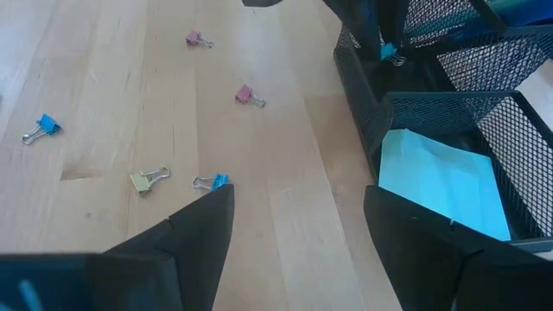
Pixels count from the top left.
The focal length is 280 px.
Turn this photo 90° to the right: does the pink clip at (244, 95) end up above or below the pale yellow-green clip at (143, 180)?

below

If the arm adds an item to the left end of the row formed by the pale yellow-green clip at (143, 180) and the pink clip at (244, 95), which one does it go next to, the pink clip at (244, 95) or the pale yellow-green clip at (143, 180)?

the pale yellow-green clip

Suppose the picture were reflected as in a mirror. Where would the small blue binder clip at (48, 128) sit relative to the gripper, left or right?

right

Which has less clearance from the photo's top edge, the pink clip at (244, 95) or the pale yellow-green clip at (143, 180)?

the pink clip

